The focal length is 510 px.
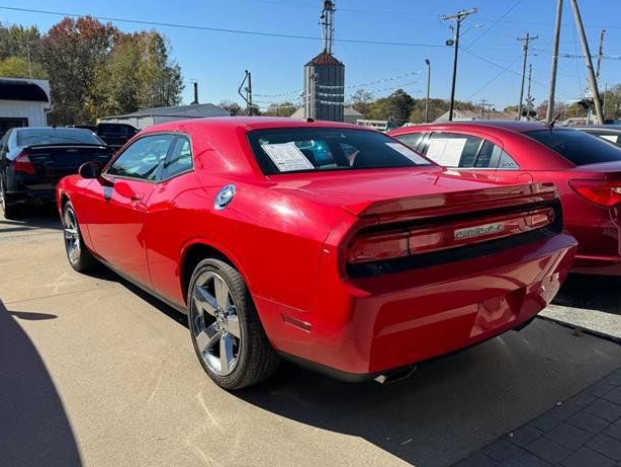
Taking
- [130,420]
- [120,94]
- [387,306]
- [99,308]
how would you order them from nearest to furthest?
[387,306] → [130,420] → [99,308] → [120,94]

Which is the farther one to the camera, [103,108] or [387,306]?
[103,108]

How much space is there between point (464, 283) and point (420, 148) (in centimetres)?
338

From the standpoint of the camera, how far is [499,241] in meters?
2.66

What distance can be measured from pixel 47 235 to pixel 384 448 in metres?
6.52

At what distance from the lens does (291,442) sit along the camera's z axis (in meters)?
2.55

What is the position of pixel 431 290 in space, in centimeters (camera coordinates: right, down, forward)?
(53, 25, 221)

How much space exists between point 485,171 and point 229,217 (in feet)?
9.38

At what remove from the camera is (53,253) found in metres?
6.29

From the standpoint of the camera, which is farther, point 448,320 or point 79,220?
point 79,220

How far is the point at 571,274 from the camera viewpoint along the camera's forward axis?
463 centimetres

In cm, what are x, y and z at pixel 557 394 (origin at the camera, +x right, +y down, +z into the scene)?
(146, 95, 299)

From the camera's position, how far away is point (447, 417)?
2.75 meters

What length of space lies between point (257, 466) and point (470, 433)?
3.62 feet

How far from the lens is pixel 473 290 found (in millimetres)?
2373

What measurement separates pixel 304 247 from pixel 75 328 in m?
2.59

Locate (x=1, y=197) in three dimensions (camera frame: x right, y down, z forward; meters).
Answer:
(-5.13, -0.60, 8.39)

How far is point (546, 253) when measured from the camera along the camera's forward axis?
275 centimetres

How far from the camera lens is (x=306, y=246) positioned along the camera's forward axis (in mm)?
2217

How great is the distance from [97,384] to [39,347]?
0.82 m

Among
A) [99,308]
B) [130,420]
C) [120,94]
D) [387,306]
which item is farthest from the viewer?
[120,94]

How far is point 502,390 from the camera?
3029 mm

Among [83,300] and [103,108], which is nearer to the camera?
[83,300]
